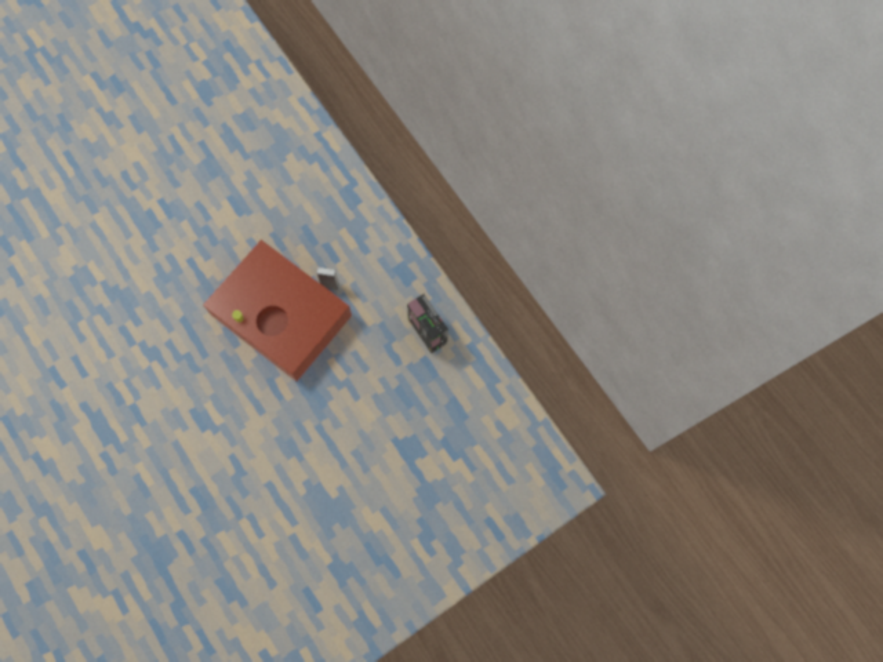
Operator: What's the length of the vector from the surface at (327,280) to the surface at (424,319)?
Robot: around 5.1 inches
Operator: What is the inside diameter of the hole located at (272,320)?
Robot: around 1.4 inches
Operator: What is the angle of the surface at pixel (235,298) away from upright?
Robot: around 90°
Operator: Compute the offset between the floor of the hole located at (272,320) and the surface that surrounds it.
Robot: around 0.6 inches
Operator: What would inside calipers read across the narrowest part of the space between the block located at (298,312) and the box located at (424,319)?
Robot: around 2.6 inches
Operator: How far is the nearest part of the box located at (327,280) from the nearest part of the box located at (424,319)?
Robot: around 3.6 inches
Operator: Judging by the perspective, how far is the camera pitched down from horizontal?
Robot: around 74°
